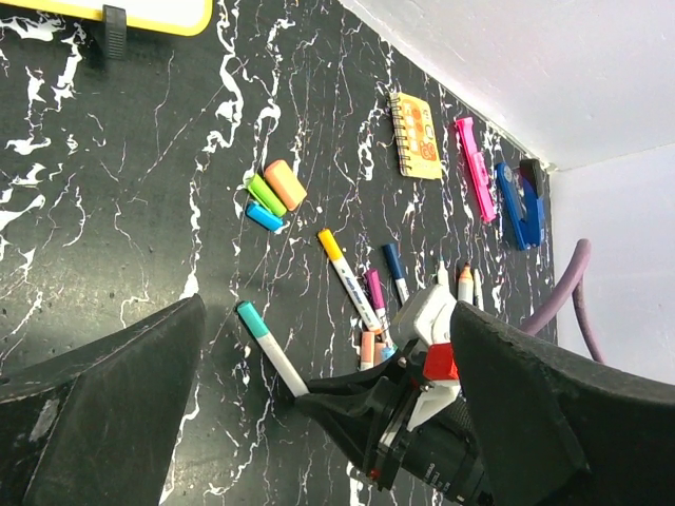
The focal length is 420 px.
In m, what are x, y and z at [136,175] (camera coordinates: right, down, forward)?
(-0.137, -0.057, 0.292)

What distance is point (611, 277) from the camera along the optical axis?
76.4 cm

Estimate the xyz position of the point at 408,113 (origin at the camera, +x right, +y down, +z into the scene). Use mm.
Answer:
(98, -177, 512)

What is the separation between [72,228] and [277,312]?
0.167m

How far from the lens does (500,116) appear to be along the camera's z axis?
2.302 ft

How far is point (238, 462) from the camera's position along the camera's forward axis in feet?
1.034

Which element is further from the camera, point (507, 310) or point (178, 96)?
point (507, 310)

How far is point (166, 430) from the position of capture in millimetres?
116

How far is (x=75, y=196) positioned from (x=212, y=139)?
115mm

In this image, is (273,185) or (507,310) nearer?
(273,185)

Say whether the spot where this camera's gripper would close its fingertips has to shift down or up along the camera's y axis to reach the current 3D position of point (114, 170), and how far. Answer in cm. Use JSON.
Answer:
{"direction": "up", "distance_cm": 7.8}

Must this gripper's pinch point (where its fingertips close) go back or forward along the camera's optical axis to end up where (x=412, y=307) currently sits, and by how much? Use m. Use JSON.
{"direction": "forward", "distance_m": 0.091}

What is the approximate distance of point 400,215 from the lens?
493 mm

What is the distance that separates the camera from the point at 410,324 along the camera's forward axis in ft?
0.738

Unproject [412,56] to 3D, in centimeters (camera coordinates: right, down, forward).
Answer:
(11.2, -27.0, 55.6)

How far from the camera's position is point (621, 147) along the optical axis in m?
0.777

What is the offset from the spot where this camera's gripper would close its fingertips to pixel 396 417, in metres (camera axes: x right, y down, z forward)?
(0.043, 0.081, 0.106)

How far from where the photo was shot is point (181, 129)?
0.320 metres

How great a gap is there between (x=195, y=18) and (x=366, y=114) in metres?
0.227

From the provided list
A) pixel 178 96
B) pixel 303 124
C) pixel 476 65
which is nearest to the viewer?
pixel 178 96

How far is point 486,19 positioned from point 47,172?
0.504 m

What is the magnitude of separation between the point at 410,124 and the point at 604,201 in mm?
536

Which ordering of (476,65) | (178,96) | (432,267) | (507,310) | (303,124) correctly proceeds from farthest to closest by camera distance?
1. (507,310)
2. (476,65)
3. (432,267)
4. (303,124)
5. (178,96)

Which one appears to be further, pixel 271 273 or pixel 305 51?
pixel 305 51

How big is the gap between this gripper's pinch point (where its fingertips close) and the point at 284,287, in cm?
22.0

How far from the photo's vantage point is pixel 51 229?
25.3 cm

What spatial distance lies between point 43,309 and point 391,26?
49.0 centimetres
